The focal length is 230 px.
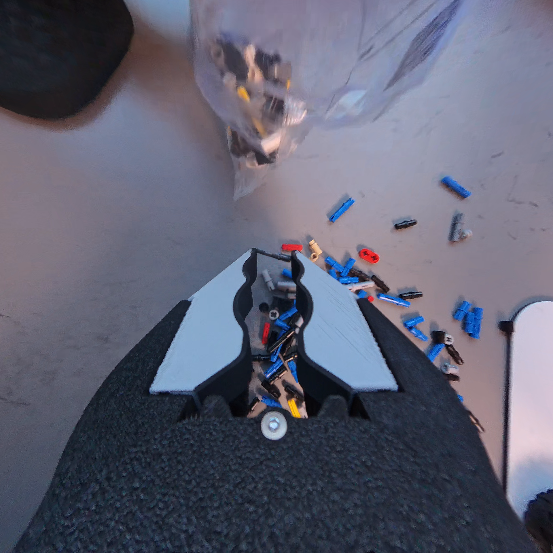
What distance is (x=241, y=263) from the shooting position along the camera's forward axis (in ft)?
0.39

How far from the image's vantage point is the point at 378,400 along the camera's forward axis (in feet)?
0.20

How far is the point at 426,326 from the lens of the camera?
0.18 meters

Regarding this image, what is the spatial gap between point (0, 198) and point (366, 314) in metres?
0.27

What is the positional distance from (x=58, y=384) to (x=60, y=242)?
10.4 cm

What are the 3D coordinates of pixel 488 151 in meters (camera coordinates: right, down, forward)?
(0.177, -0.105, 0.195)

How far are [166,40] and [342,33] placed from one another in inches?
7.99

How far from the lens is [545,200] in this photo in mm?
193

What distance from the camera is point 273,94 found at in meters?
0.09

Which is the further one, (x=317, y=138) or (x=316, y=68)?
(x=317, y=138)

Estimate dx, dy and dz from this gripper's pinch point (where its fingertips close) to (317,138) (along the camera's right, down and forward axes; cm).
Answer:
(3.3, -9.8, 3.7)

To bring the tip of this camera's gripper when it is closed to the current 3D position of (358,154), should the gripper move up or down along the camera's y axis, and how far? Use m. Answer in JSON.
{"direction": "up", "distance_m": 0.086}

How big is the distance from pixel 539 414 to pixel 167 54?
1.323ft

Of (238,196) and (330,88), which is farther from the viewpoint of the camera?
(238,196)

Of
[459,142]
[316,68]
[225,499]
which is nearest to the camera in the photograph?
[225,499]

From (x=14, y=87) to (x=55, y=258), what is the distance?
12.2 cm

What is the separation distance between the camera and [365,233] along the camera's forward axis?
0.18m

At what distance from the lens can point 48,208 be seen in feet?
0.58

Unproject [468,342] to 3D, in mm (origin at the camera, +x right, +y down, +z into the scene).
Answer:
(149, 51, 180)

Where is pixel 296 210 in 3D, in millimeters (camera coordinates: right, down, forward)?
(16, -52, 184)

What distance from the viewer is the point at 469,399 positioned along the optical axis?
0.18m

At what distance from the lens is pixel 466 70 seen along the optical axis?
0.655 feet

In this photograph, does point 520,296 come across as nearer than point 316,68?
No

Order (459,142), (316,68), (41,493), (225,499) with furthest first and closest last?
(459,142) → (41,493) → (316,68) → (225,499)

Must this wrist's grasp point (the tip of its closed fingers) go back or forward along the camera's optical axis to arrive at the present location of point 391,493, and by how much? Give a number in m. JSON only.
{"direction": "back", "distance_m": 0.110}

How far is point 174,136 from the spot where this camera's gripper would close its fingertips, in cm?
13.1

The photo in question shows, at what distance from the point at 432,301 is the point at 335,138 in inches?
6.02
